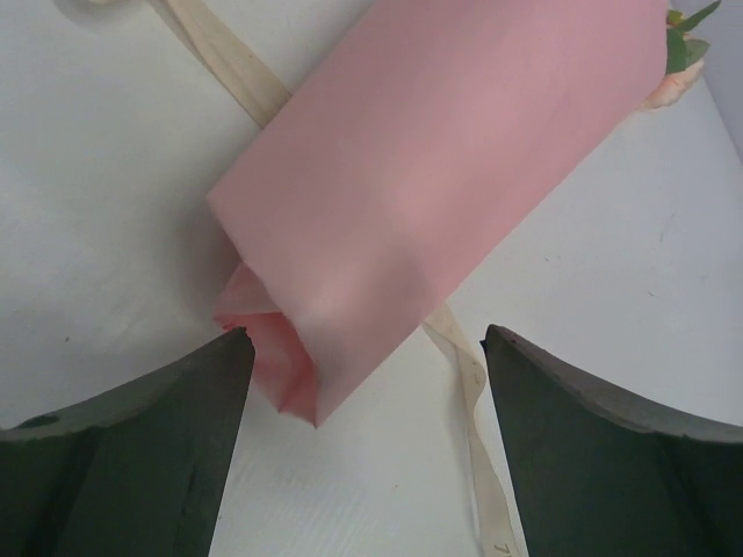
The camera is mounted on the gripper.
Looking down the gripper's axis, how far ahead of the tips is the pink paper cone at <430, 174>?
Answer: 5.6 cm forward.
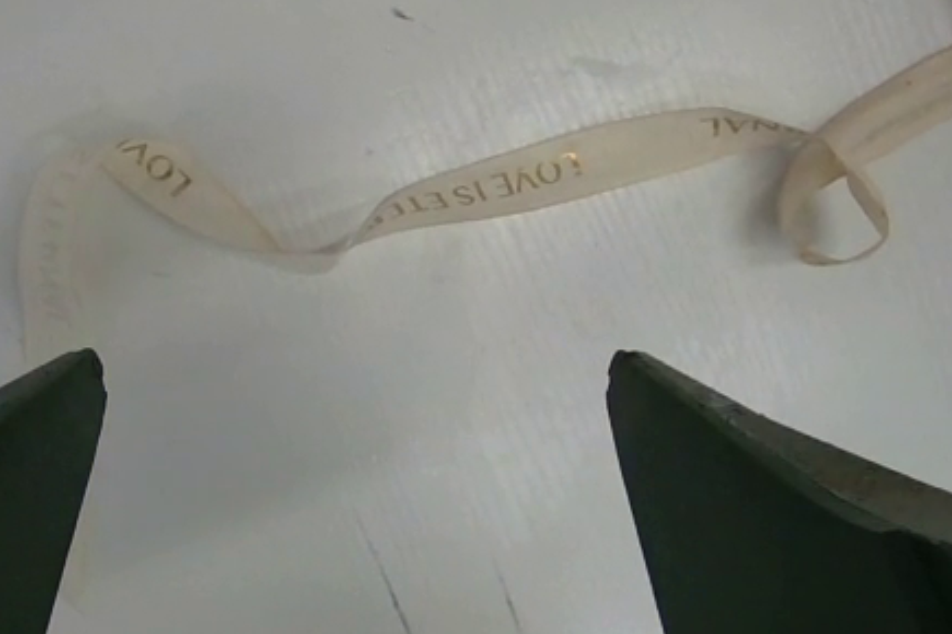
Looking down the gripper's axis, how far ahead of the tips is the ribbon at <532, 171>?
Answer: 14.8 cm forward.
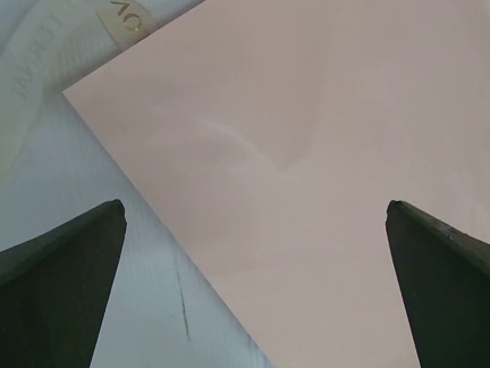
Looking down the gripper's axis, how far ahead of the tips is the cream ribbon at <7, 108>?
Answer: 8.3 cm forward.
